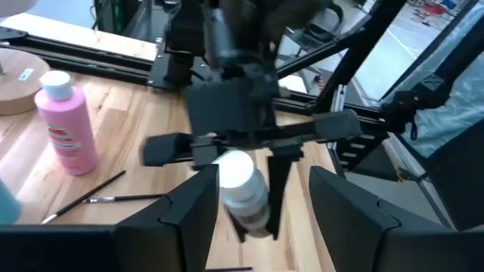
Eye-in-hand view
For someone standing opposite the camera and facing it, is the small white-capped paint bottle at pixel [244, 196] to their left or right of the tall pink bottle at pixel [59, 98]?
Left

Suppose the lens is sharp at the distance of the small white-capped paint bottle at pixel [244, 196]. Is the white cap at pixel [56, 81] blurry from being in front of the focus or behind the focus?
Behind the focus

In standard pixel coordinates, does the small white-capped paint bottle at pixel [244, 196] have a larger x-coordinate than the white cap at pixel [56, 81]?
Yes

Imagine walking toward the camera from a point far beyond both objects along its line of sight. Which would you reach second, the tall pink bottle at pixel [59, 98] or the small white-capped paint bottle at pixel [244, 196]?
The small white-capped paint bottle

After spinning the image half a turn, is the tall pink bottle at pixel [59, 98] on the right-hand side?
Yes

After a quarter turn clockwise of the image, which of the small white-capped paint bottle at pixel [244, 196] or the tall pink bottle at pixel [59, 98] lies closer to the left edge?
The small white-capped paint bottle

